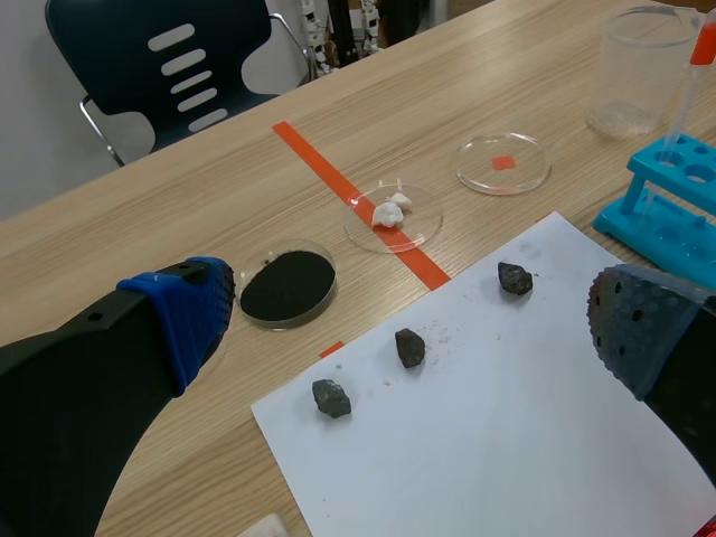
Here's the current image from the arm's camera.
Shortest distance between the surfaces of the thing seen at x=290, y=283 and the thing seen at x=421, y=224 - 0.026 m
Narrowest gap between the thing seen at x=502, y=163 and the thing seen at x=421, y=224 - 0.034 m
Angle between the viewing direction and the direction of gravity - 41°
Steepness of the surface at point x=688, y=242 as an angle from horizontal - 2°
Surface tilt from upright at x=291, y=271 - 87°
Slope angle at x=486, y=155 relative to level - 1°
